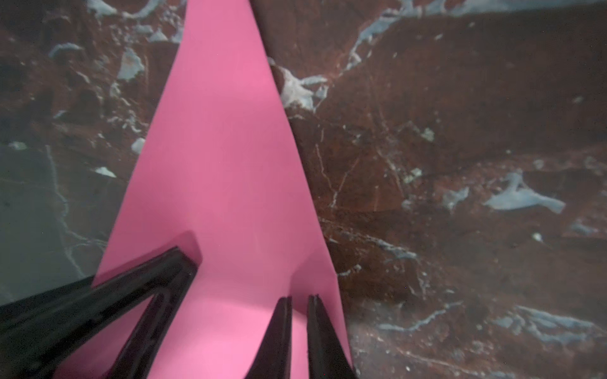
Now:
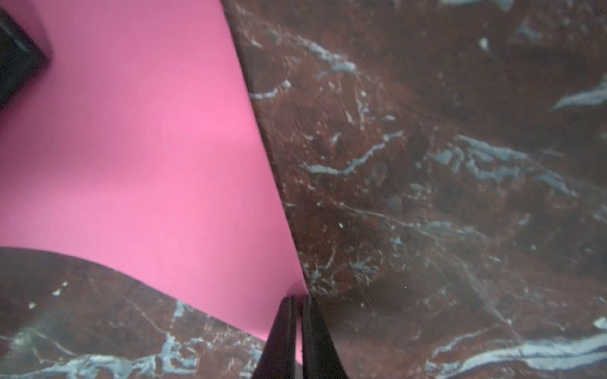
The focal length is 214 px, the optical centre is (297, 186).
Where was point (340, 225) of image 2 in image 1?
[407, 369]
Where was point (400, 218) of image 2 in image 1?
[464, 367]
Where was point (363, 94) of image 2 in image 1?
[424, 274]
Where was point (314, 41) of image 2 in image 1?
[380, 239]
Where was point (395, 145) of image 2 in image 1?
[456, 312]
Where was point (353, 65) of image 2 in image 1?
[414, 254]
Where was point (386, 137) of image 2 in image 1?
[447, 306]
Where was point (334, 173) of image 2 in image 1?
[400, 330]
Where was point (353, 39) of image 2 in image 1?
[414, 236]
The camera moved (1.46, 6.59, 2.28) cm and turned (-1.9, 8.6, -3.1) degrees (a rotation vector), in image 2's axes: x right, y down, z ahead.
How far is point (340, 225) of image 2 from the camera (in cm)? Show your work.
In image 1: (407, 369)
Lens distortion: small, but non-square pixels can throw off triangulation
Depth ≈ 8.9 cm
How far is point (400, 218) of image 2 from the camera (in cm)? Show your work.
In image 1: (464, 367)
Lens distortion: small, but non-square pixels can throw off triangulation
Depth ≈ 8.8 cm
